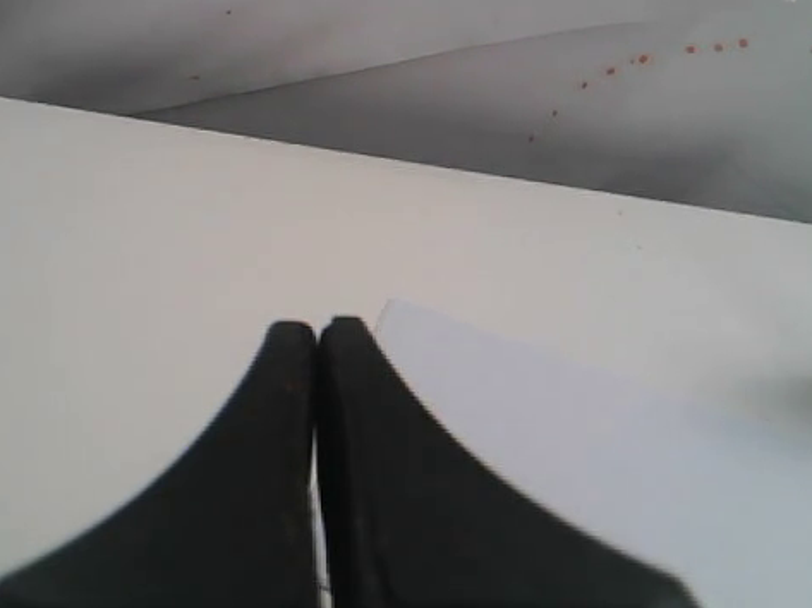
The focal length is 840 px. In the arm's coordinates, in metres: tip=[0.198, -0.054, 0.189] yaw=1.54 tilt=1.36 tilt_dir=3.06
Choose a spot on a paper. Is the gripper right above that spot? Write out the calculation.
Paper: at (622, 459)
Going straight down, the gripper lands: below the image
Error right in the image ~ 0.234 m
Error up in the image ~ 0.232 m
Image right, in the arm's axes = (cos(yaw), sin(yaw)) = (cos(1.54), sin(1.54)) = (0.031, 1.000)
Image up, in the arm's axes = (-sin(yaw), cos(yaw)) = (-1.000, 0.031)
Move = error right * image right + error up * image up = 0.234 * (0.031, 1.000) + 0.232 * (-1.000, 0.031) = (-0.225, 0.241) m
Target = tip + move = (0.198, -0.054) + (-0.225, 0.241) = (-0.027, 0.187) m
Distance to move = sqrt((-0.225)**2 + 0.241**2) = 0.330 m
Lined up (within 0.02 m)? 0.330 >= 0.02, so no
